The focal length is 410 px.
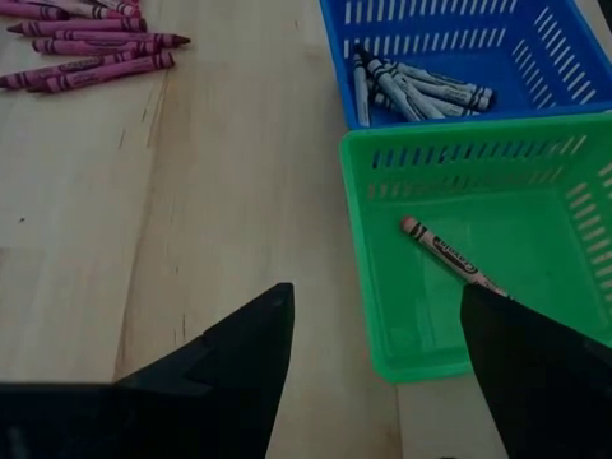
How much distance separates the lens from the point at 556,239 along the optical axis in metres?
0.227

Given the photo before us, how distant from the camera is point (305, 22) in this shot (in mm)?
309

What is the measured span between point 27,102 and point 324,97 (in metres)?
0.190

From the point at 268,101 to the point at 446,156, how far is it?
12.8 cm

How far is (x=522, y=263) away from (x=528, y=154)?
60mm

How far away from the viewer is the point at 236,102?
277mm

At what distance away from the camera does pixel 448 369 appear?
14.8 centimetres

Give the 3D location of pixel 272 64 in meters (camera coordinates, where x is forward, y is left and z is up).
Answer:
(0.291, 0.023, 0.115)

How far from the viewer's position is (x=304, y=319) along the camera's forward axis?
0.215 meters

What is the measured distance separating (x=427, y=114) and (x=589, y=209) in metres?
0.109

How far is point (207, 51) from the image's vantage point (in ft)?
0.975

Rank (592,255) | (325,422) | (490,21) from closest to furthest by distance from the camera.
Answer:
(325,422), (592,255), (490,21)

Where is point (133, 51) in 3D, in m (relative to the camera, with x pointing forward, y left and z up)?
(0.289, 0.116, 0.120)

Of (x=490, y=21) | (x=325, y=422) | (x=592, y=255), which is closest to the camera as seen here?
(x=325, y=422)

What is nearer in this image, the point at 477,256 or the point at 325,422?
the point at 325,422

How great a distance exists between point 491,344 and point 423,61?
0.249m

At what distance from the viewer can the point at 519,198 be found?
0.238 meters

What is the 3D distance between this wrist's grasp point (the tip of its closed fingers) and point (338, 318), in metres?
0.109

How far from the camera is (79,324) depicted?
8.51 inches

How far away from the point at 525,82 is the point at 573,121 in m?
0.089

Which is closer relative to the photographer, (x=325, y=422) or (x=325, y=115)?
(x=325, y=422)

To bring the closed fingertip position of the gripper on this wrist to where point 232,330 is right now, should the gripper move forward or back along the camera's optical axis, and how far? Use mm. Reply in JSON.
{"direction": "back", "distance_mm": 30}

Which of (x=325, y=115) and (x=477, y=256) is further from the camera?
(x=325, y=115)

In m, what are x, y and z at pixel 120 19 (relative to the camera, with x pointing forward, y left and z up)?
(0.303, 0.130, 0.148)

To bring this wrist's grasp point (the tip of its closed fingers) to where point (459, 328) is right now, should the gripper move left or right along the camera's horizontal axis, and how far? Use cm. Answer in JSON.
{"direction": "right", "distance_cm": 6.0}

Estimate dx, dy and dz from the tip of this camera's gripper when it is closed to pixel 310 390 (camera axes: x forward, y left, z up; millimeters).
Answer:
(92, 18, -58)

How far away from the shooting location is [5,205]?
0.247m
